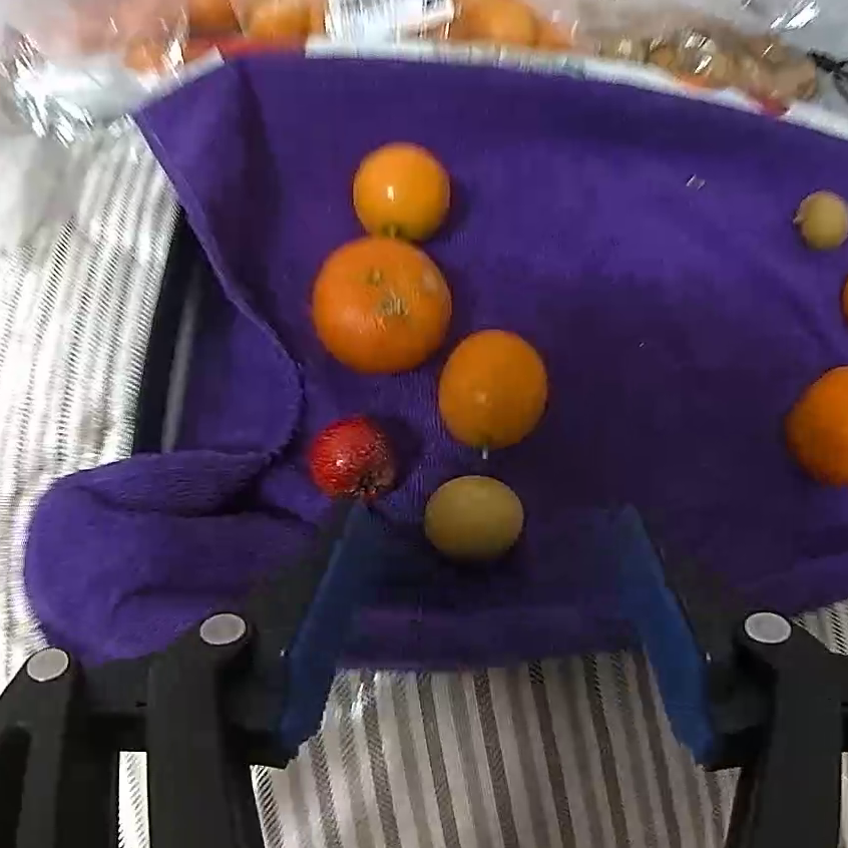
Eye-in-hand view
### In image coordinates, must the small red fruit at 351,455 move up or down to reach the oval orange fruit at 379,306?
Up

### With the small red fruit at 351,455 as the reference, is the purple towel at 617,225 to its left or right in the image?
Right

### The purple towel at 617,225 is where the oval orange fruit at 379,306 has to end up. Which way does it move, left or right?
Right

